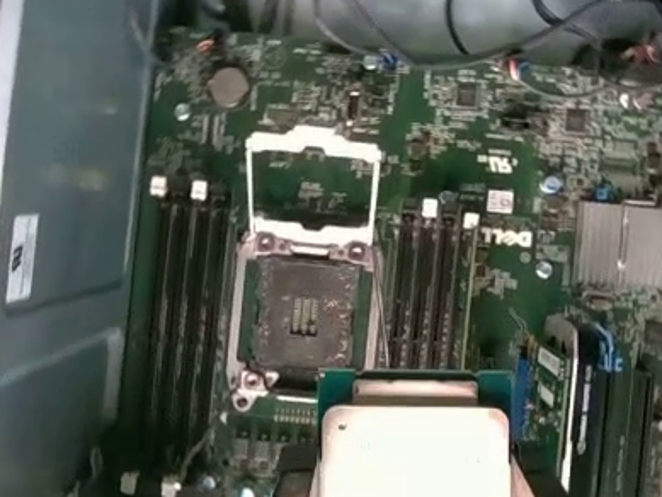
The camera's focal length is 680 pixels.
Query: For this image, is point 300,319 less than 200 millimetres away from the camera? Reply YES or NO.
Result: NO
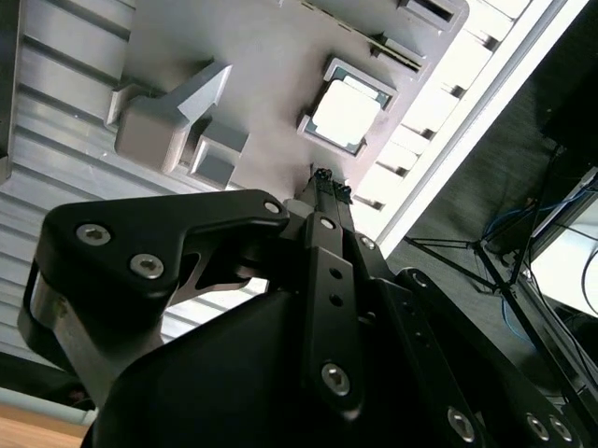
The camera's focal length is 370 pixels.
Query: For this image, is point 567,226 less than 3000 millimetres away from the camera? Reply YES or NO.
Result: YES
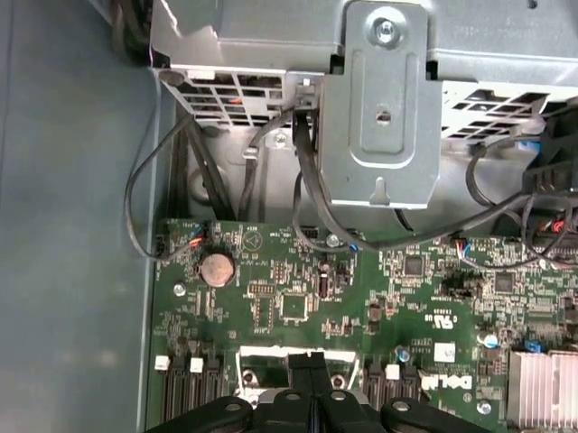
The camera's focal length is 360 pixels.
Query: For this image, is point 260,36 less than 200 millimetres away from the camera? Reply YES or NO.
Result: YES
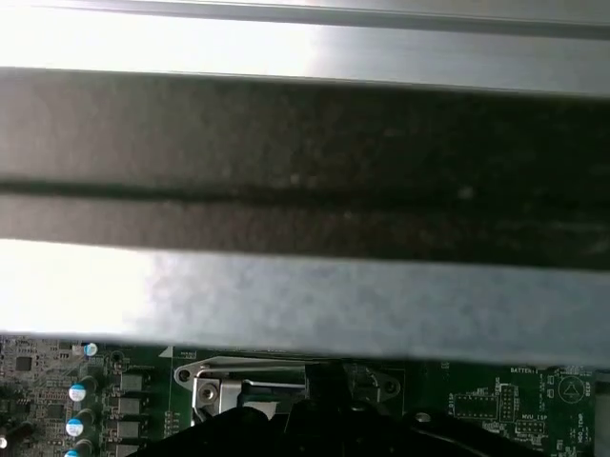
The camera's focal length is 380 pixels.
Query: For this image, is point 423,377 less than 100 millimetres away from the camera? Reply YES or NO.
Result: NO
